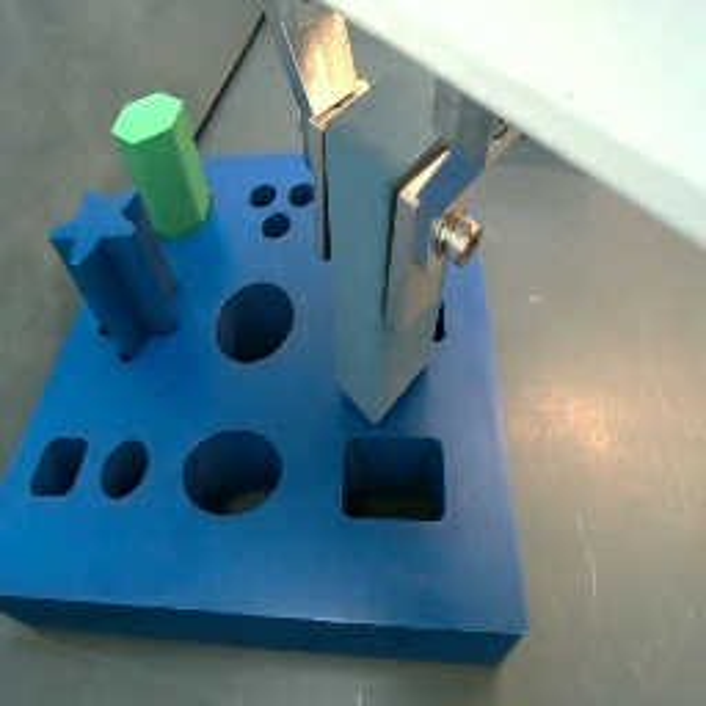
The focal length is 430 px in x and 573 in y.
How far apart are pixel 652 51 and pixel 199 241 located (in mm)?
246

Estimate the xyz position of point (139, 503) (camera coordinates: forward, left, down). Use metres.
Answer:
(0.188, 0.090, 0.049)

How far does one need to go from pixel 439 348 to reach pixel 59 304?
0.255m

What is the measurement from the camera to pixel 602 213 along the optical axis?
1.059 ft

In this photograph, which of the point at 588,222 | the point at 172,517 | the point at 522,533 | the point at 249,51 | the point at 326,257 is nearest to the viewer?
the point at 326,257

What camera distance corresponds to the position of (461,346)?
21.3 centimetres

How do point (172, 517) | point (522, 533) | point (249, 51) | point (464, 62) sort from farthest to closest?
point (249, 51)
point (522, 533)
point (172, 517)
point (464, 62)

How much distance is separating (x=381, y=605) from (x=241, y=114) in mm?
390

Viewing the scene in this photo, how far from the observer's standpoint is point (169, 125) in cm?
23.7

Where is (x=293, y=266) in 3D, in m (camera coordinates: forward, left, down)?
(0.250, 0.029, -0.039)

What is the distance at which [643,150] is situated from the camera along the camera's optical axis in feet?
0.201

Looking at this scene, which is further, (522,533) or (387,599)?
(522,533)

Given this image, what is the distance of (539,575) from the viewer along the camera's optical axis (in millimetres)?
208

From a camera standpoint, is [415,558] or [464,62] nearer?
[464,62]

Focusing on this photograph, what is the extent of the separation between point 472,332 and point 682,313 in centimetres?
16.3

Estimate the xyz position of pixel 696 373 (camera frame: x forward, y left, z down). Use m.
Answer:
(0.252, -0.207, 0.008)

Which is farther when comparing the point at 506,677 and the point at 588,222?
the point at 588,222

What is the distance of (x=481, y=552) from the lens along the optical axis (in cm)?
16.6

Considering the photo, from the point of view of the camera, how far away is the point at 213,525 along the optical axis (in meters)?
0.181

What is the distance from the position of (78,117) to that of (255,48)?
0.237m

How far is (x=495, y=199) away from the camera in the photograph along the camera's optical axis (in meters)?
0.340

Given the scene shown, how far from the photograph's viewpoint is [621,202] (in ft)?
1.071

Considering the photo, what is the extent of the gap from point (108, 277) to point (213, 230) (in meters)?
0.080
